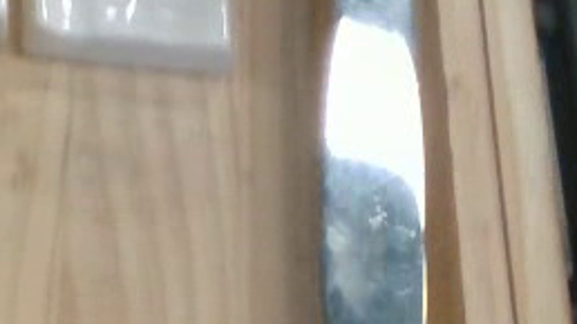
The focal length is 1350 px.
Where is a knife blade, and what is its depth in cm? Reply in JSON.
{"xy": [372, 188], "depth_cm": 18.3}
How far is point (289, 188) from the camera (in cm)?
49.1
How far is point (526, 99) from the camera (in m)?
0.409
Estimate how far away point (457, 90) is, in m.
0.405
